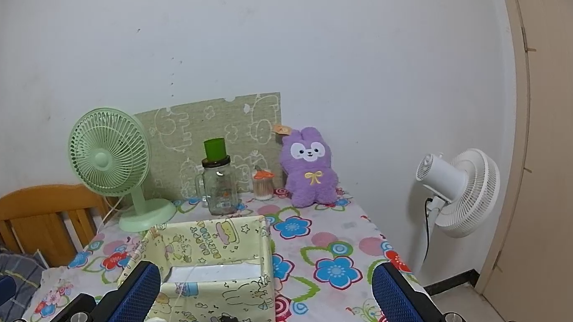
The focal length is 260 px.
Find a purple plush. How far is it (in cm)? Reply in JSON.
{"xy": [305, 156], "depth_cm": 64.0}
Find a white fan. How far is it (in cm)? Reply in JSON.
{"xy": [465, 184], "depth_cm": 58.9}
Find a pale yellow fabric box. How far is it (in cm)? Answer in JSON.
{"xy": [226, 241], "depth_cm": 41.4}
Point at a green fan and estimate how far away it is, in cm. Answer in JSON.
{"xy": [109, 149], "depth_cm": 47.4}
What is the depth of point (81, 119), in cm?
44.9
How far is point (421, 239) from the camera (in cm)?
89.7
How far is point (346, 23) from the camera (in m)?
0.602
